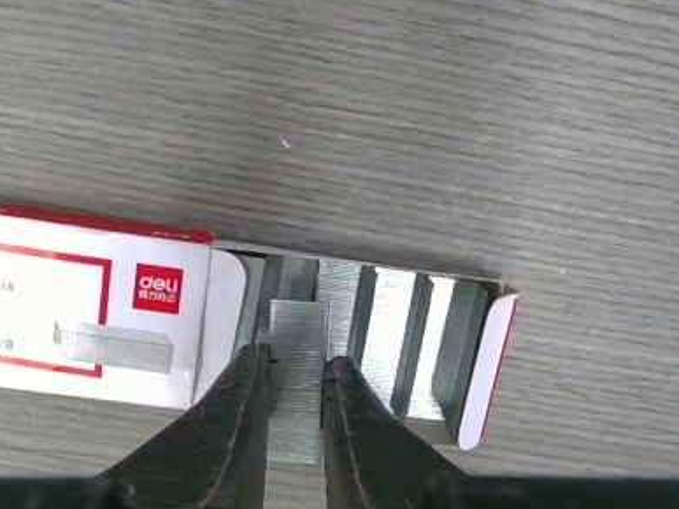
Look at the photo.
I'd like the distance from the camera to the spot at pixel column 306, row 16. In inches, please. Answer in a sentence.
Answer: Measured from the camera, the spot at pixel column 306, row 16 is 5.7in away.
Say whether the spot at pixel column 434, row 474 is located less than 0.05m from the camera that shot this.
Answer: nope
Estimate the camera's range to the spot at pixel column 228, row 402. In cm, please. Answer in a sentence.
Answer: Along the camera's viewing axis, the spot at pixel column 228, row 402 is 11.0cm out.
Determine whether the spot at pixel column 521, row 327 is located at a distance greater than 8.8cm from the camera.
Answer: yep
